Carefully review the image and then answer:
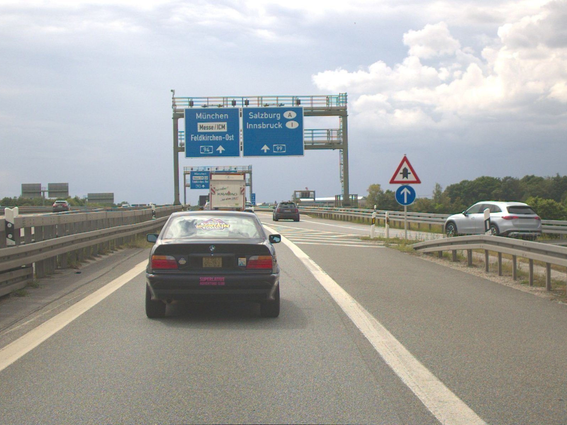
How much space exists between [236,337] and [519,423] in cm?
545

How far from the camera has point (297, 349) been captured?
12.2m

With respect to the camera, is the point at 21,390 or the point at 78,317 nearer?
the point at 21,390

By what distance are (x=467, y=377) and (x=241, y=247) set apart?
410 cm

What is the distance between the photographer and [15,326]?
46.4 ft

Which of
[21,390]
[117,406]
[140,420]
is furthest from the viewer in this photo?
[21,390]

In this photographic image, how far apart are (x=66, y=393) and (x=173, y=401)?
96cm

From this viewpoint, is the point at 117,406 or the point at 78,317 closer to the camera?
the point at 117,406

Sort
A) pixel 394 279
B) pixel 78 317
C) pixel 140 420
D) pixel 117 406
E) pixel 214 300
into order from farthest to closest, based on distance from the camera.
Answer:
pixel 394 279
pixel 78 317
pixel 214 300
pixel 117 406
pixel 140 420

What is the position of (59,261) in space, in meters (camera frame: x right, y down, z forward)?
(-4.44, 0.97, 24.02)

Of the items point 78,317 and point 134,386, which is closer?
point 134,386

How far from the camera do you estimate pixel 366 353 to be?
38.9ft

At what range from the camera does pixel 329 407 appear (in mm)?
8821

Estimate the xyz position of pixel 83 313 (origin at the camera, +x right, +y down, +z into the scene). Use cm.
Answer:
(-260, 131, 1574)

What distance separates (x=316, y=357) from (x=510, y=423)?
366 cm

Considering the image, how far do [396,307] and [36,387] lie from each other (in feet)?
25.9

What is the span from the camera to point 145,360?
37.4 ft

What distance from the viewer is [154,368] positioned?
35.4 feet

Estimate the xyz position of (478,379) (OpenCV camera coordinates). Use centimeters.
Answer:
(164, 139, 1023)

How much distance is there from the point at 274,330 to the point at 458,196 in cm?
3074

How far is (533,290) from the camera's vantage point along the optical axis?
20.8 meters

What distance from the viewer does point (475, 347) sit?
12.5 m

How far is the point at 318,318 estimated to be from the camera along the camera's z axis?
1516 cm
